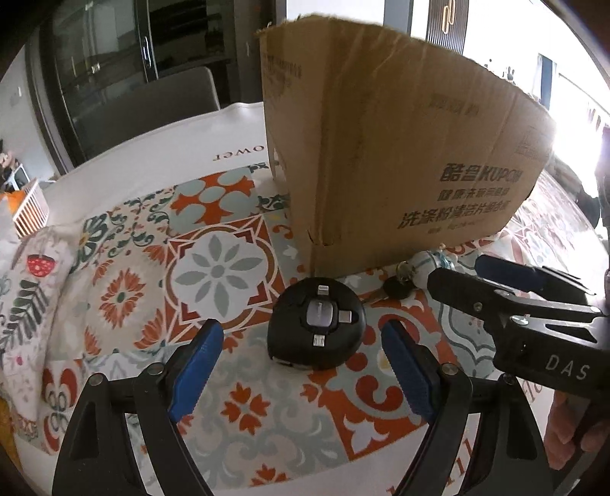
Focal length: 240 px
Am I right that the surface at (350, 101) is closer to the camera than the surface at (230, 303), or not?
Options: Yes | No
Yes
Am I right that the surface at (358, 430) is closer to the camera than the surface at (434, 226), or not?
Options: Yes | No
Yes
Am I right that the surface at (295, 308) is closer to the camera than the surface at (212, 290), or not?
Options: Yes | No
Yes
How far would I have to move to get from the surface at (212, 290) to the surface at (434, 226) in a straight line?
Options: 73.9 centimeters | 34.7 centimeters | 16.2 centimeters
16.2 centimeters
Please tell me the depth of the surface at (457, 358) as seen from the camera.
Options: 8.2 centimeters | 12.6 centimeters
12.6 centimeters
